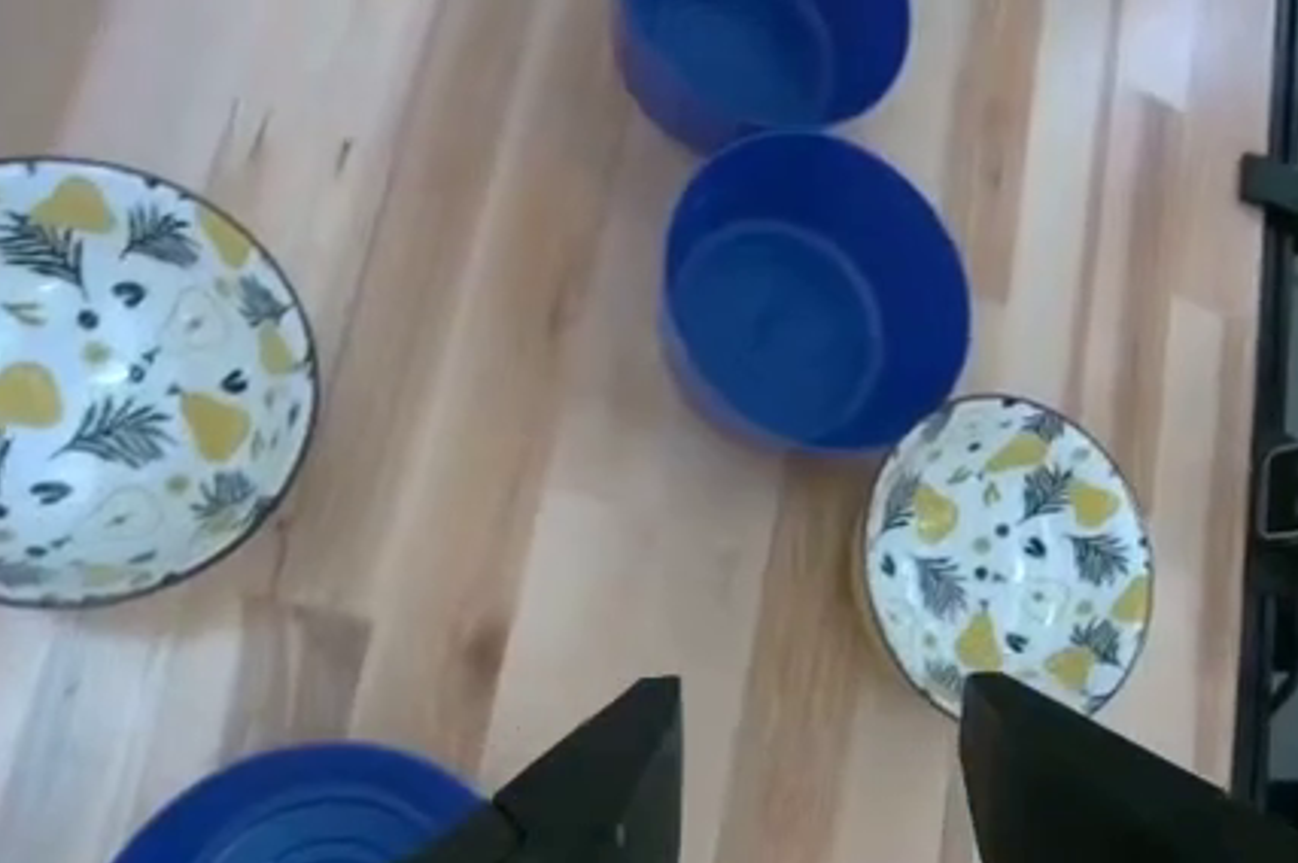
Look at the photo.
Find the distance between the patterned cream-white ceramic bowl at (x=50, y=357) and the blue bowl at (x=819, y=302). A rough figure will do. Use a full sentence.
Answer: The estimated distance from the blue bowl at (x=819, y=302) to the patterned cream-white ceramic bowl at (x=50, y=357) is 27cm.
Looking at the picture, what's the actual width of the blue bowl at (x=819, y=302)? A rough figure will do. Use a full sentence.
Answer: To grasp the blue bowl at (x=819, y=302), the gripper must open about 11cm.
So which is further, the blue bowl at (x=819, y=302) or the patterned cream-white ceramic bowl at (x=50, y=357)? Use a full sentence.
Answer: Out of the blue bowl at (x=819, y=302) and the patterned cream-white ceramic bowl at (x=50, y=357), the one further from the camera is the blue bowl.
